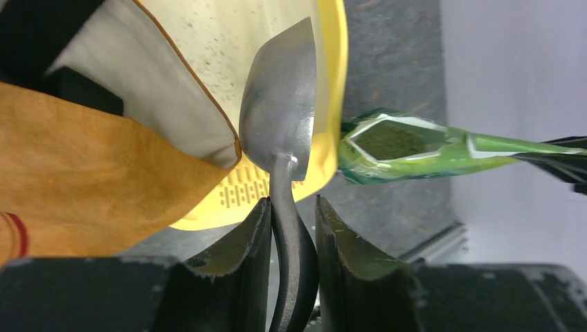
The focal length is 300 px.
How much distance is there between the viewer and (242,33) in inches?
17.14

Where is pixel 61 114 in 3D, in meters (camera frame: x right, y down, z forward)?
(-0.135, -0.030, 0.169)

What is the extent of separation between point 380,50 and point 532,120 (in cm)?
38.6

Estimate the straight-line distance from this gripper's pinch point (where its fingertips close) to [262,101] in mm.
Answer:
59

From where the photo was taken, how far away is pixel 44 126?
0.17 meters

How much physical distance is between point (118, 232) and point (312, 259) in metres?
0.18

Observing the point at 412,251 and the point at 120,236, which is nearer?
the point at 120,236

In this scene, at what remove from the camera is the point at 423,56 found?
0.69 meters

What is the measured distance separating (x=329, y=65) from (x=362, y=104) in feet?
0.71

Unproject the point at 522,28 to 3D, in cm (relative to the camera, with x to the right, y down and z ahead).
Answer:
(48.6, -30.2, 64.2)

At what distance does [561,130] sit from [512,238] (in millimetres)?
292

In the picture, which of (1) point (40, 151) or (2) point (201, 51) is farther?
(2) point (201, 51)

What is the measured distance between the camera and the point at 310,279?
0.381 feet

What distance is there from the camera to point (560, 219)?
2.179 feet

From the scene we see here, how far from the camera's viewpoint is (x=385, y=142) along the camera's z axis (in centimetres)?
34.4

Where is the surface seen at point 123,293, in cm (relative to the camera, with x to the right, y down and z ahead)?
(-1.9, 1.4, 3.2)

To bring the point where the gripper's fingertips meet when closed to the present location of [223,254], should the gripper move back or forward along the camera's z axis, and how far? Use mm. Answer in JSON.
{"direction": "back", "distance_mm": 69}

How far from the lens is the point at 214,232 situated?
1.426 ft

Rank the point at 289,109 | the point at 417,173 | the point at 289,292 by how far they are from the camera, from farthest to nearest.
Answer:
the point at 417,173 > the point at 289,109 > the point at 289,292

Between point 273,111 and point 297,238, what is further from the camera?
point 273,111

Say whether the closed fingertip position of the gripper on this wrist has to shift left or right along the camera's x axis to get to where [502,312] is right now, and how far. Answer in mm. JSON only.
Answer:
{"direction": "right", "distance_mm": 23}

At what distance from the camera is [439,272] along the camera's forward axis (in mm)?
33

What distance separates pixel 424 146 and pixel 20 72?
1.103ft

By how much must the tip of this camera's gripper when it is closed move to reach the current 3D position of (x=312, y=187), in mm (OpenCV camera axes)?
(22, 10, 270)

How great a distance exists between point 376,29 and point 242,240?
0.61 metres

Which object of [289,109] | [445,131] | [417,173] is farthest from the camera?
[417,173]

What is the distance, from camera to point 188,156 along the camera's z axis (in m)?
0.18
